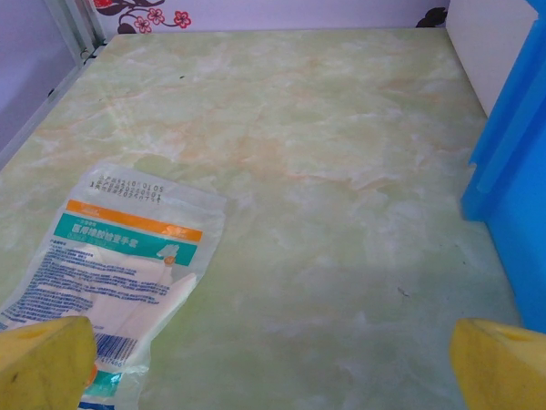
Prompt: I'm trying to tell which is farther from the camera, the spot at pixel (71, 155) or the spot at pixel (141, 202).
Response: the spot at pixel (71, 155)

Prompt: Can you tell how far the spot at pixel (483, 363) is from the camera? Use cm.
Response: 8.1 cm

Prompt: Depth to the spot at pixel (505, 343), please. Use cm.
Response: 7.5 cm

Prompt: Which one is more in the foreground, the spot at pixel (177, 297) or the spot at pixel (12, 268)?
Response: the spot at pixel (177, 297)

